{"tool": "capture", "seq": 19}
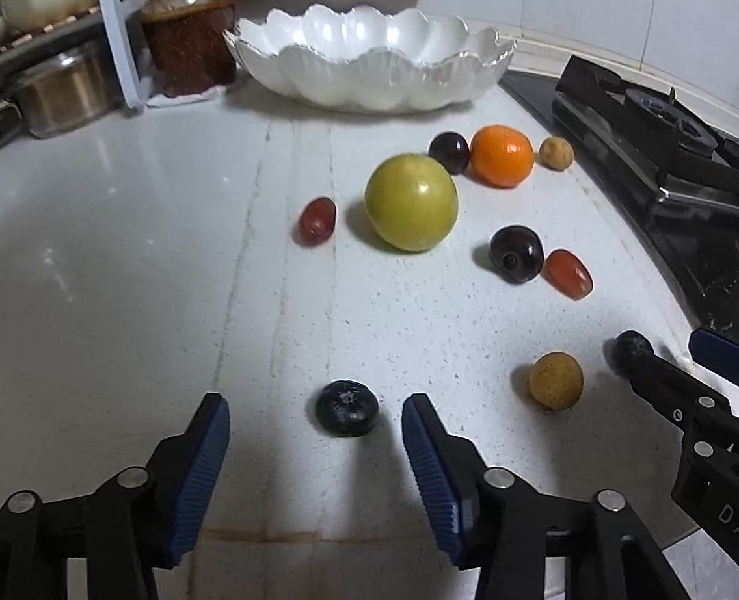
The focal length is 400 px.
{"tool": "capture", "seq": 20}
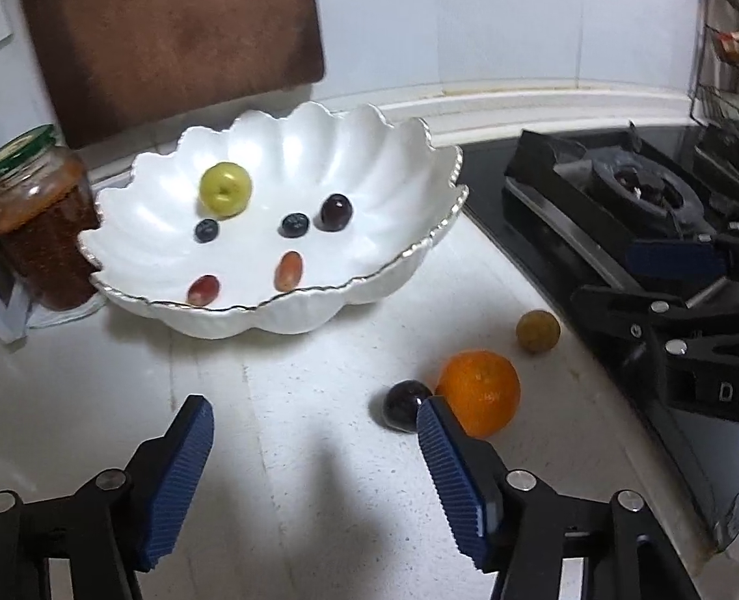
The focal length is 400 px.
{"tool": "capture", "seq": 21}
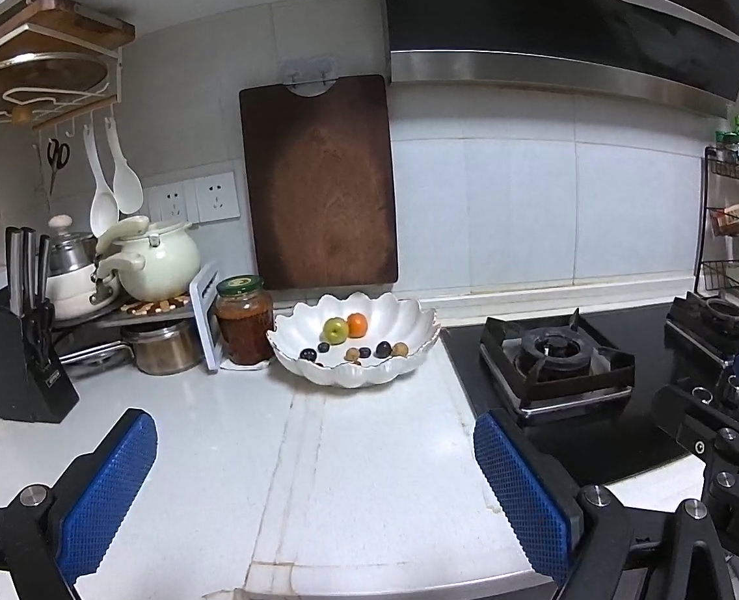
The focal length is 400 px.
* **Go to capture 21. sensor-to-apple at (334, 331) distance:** 27.8 inches
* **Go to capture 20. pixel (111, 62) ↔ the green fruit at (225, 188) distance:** 6.7 inches
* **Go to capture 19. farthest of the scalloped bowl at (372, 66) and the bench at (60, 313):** the scalloped bowl
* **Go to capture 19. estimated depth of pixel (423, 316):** 7.0 inches
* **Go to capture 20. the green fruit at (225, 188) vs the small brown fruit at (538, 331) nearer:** the small brown fruit
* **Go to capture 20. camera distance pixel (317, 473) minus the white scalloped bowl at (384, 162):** -6.2 inches
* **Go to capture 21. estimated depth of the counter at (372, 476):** 16.7 inches
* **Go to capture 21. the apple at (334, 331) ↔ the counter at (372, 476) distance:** 12.7 inches
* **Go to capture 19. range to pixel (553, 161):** 10.6 inches
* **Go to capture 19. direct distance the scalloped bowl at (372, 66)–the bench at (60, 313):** 10.0 inches
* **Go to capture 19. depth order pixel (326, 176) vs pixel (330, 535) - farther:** pixel (326, 176)
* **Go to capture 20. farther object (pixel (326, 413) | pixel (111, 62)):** pixel (111, 62)
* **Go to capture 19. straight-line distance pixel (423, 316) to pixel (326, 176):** 4.9 inches
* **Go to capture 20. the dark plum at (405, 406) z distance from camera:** 7.5 inches
